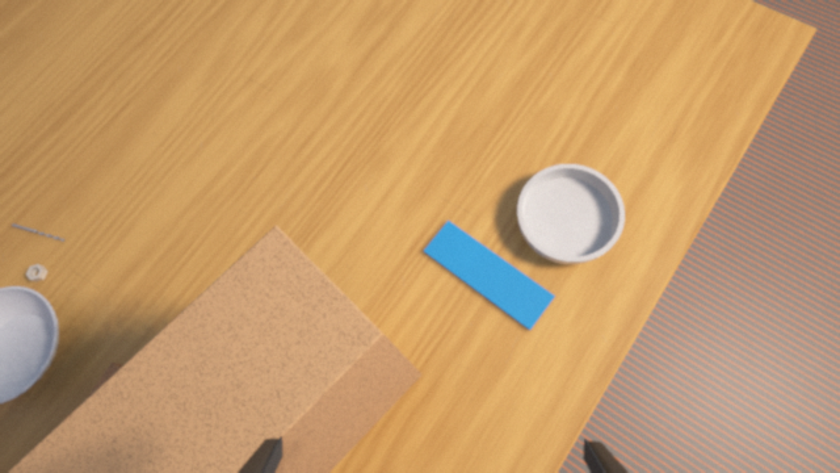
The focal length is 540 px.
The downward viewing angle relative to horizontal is 71°.
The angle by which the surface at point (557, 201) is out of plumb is 90°.
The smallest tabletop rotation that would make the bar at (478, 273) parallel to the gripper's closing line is 38°.
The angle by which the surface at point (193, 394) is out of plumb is 90°.
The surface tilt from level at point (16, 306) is 44°.
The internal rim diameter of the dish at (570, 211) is 3 inches.
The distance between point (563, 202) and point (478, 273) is 4 inches.
